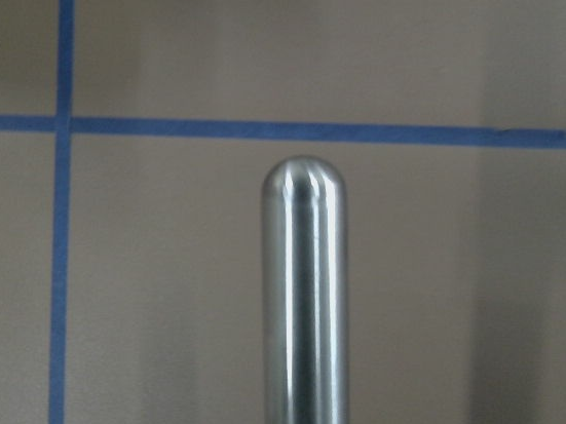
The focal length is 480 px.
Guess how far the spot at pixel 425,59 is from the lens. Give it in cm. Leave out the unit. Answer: 26.4
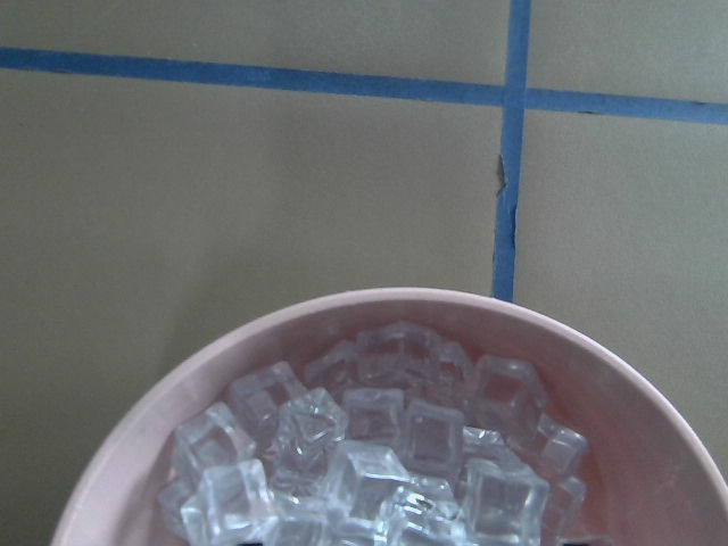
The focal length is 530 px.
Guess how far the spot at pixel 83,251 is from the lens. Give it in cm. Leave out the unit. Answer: 24.2
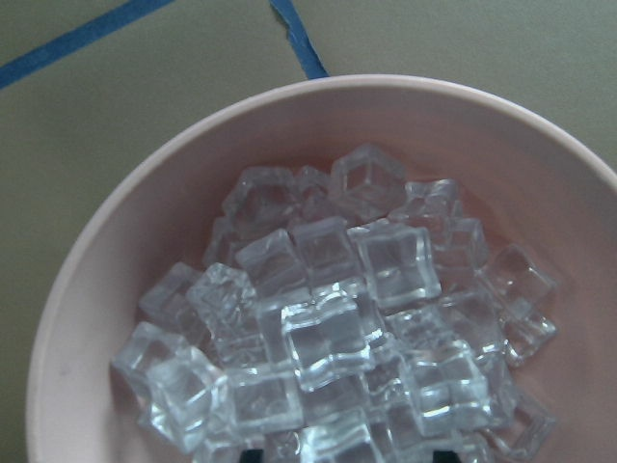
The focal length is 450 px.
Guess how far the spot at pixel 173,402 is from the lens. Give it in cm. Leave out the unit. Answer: 15.1
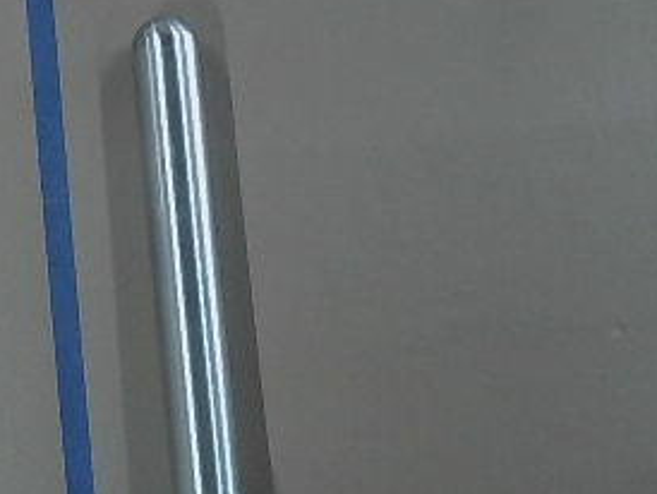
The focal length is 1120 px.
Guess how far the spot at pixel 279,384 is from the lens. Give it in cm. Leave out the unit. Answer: 41.2
